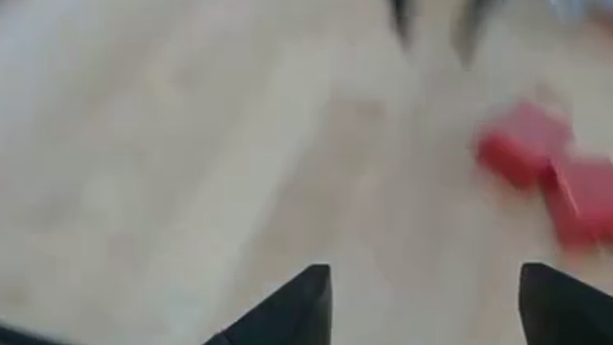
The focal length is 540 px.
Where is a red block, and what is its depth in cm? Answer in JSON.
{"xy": [526, 138], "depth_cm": 37.1}
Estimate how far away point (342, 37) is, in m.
0.45
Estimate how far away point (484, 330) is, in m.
0.31
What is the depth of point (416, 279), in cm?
32.6
